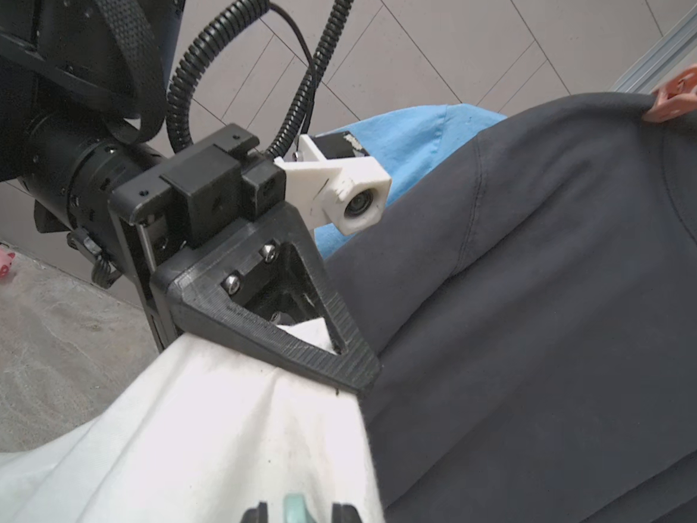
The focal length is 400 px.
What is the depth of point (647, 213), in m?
0.28
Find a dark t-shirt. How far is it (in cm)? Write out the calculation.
Location: (608, 345)
Edge pixels: (475, 137), (679, 504)
Span in pixels = √((679 − 475)² + (504 − 137)²) = 420 px
Actual span ≈ 30.6 cm
Depth = focal length × actual span ÷ span in pixels = 400 × 30.6 ÷ 420 = 29.1 cm
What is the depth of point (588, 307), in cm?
30.1
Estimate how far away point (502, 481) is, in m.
0.34
